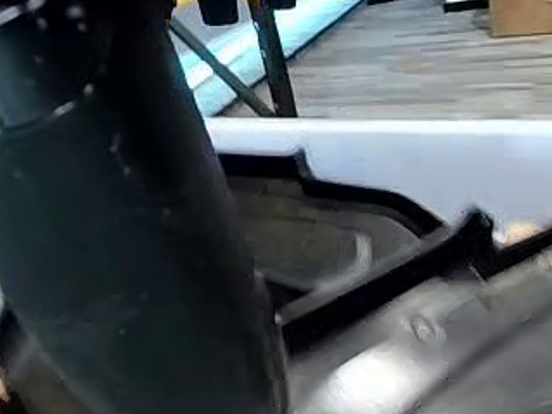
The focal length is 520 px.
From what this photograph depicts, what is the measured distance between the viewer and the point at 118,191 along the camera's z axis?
0.197 feet

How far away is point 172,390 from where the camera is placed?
0.251 feet

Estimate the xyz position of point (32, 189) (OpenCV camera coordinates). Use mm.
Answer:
(-28, -2, 57)

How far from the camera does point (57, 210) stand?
59 mm

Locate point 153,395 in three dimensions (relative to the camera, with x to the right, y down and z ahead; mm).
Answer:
(-18, 27, 77)

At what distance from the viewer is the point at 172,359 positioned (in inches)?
2.90

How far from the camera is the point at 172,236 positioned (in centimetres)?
6.6

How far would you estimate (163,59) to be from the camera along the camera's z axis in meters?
0.06

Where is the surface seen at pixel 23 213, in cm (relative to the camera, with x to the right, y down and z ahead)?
(-2.9, 0.1, 5.9)

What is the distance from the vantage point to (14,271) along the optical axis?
0.07 m

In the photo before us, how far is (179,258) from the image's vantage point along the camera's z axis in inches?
2.64

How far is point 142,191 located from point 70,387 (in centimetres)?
3.9

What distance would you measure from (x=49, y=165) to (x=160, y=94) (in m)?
0.01

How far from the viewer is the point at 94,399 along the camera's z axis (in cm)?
8.1
